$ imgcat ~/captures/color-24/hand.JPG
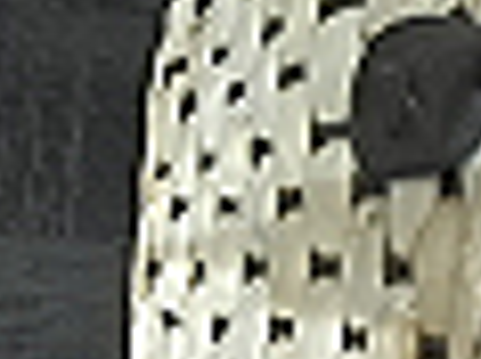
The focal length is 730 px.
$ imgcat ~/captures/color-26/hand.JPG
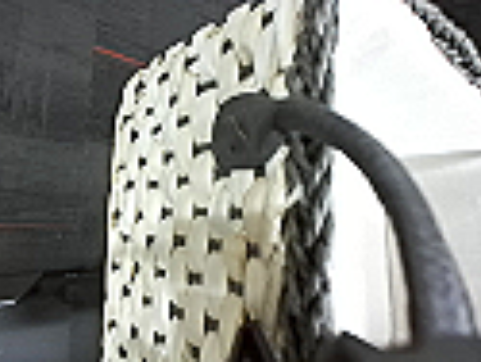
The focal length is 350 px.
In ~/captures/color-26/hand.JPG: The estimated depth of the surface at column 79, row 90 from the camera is 81.4 cm.
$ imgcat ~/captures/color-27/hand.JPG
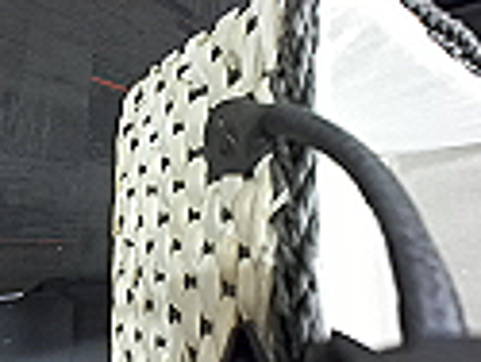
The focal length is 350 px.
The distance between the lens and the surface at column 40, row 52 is 83.5 cm.
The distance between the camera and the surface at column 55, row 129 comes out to 83.1 cm.
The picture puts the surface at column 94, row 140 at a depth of 89.8 cm.
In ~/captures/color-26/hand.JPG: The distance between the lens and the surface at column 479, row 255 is 46.9 cm.
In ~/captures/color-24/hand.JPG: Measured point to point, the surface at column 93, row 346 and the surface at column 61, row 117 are 20.6 cm apart.
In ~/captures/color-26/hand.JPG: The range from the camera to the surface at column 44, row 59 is 76.2 cm.
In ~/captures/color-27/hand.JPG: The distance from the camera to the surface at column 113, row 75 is 97.1 cm.
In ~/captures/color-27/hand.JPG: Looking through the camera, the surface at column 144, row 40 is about 106.7 cm away.
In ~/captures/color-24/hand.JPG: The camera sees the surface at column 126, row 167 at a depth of 70.5 cm.
